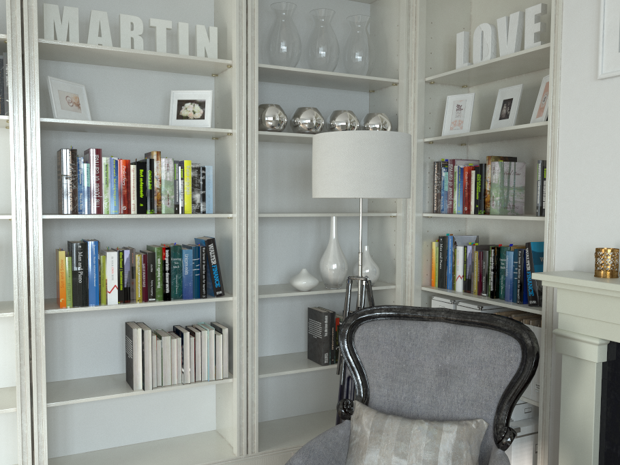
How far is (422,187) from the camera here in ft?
11.0

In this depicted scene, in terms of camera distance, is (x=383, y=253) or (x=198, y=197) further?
(x=383, y=253)

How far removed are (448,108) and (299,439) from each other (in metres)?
1.93

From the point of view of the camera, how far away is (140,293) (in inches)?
109

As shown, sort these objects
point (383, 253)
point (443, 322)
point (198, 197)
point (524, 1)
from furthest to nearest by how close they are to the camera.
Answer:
point (383, 253)
point (524, 1)
point (198, 197)
point (443, 322)

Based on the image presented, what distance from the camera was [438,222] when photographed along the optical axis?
3.43m

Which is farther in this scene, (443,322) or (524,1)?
(524,1)

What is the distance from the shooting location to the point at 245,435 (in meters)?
2.97

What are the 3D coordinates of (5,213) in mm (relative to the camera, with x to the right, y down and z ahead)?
(-1392, -86, 2737)

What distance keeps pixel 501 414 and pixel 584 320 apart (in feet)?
1.50

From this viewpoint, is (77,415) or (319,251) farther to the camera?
(319,251)

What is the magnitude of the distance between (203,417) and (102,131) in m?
1.59

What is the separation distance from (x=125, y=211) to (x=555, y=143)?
1878 millimetres

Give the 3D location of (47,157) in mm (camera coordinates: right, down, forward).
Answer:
(-1242, -353, 2844)

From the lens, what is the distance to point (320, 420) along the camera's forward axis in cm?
346

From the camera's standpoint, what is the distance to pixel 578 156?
241 centimetres

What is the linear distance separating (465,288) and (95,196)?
1.88 meters

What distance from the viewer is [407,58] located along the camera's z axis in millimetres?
3321

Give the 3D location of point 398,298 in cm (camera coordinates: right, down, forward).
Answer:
(50, 37, 339)

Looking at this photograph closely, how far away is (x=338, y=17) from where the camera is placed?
11.6 ft

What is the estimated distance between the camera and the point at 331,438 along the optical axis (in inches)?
87.8

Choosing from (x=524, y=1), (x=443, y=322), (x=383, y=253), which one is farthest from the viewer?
(x=383, y=253)

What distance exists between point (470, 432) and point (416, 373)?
0.31 m
